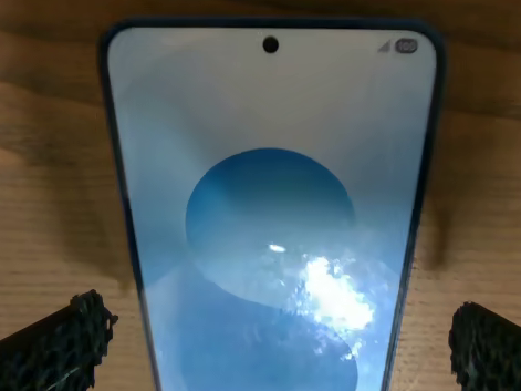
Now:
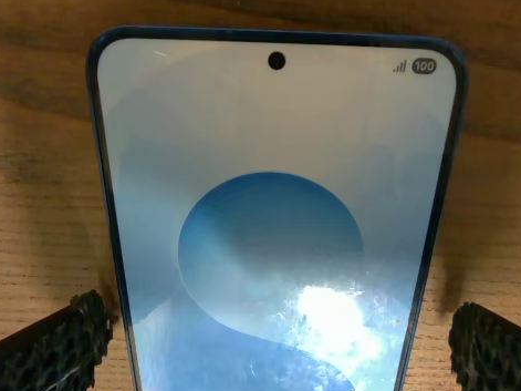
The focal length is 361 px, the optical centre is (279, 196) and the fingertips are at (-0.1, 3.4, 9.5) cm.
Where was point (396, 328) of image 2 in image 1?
[388, 292]
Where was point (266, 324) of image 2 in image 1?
[268, 291]
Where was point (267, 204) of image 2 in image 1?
[266, 178]
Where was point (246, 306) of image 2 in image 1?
[248, 274]
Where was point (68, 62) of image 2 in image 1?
[79, 51]
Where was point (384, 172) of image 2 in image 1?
[372, 148]
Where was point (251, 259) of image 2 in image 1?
[252, 230]
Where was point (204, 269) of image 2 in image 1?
[209, 240]
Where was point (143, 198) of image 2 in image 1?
[152, 175]
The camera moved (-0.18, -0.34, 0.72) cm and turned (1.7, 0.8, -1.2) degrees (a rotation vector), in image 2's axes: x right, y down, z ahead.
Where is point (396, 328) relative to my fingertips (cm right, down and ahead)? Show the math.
Match in image 1: (388, 292)
Lens distortion: small
Without the rotation = (388, 292) rotated by (-1.7, -0.8, 1.2) degrees = (381, 305)
Shift in y = 305 - 328 = -23 px
Pixels from centre = 305 - 196 = 109 px
Depth = (focal length * move down - pixels from centre * move ahead) / shift = (361 * (-0.34) - 109 * 0.72) / (-23) = (-122.74 - 78.48) / (-23) = -201.22 / (-23) = 8.7 cm
Right of the camera = (x - centre x) * depth / focal length = (396 - 279) * 8.7 / 361 = 2.8 cm
Down from the camera = (y - centre y) * depth / focal length = (328 - 196) * 8.7 / 361 = 3.2 cm
From the fingertips = (right, down, depth) - fingertips = (2.8, 3.2, 8.7) - (-0.1, 3.4, 9.5) = (2.9, -0.2, -0.8) cm
Would the fingertips close on that exact spot? maybe
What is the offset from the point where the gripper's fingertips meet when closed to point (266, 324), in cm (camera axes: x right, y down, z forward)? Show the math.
Match in image 1: (268, 291)
Lens distortion: small
Without the rotation = (268, 291) rotated by (-1.7, -0.8, 1.2) degrees = (261, 302)
Shift in y = 302 - 324 = -22 px
Pixels from centre = 302 - 196 = 106 px
Depth = (focal length * move down - pixels from centre * move ahead) / shift = (361 * (-0.34) - 106 * 0.72) / (-22) = (-122.74 - 76.32) / (-22) = -199.06 / (-22) = 9.0 cm
Right of the camera = (x - centre x) * depth / focal length = (266 - 279) * 9.0 / 361 = -0.3 cm
Down from the camera = (y - centre y) * depth / focal length = (324 - 196) * 9.0 / 361 = 3.2 cm
From the fingertips = (right, down, depth) - fingertips = (-0.3, 3.2, 9.0) - (-0.1, 3.4, 9.5) = (-0.2, -0.2, -0.5) cm
Would the fingertips close on that exact spot? yes
